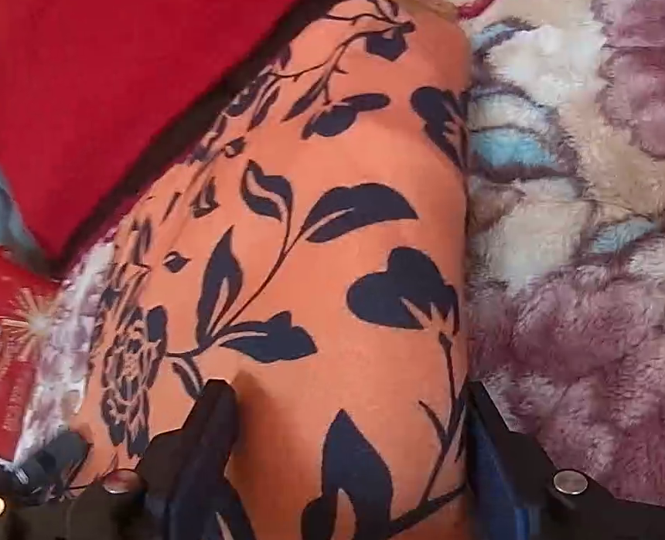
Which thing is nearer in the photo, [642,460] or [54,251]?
[642,460]

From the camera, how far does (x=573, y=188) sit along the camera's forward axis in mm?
137

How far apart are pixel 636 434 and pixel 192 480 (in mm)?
104

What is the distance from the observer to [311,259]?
0.413 feet

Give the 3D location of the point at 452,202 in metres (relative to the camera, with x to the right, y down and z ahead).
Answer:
(0.034, -0.019, 0.129)

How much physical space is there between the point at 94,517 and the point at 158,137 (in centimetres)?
52.1

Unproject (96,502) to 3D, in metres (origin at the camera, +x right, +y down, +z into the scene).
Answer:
(-0.041, 0.041, 0.068)

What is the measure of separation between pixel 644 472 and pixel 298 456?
0.09 metres

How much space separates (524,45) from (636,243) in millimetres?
107

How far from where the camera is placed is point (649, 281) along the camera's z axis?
0.358 ft

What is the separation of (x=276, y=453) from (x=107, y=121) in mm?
552

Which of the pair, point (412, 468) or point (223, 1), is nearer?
point (412, 468)

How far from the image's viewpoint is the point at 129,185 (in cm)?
57.7

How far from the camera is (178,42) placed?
0.44m

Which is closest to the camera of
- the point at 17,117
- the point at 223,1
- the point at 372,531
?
the point at 372,531

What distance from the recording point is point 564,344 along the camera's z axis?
0.12m

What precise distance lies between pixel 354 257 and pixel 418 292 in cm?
1.8

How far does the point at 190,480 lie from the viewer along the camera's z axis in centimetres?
8.4

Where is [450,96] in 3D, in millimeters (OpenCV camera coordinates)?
(41, -59, 152)

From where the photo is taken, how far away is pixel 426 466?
0.307 feet

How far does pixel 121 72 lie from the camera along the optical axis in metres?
0.48

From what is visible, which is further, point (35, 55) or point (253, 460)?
point (35, 55)

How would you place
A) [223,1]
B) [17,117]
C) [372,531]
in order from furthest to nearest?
[17,117], [223,1], [372,531]
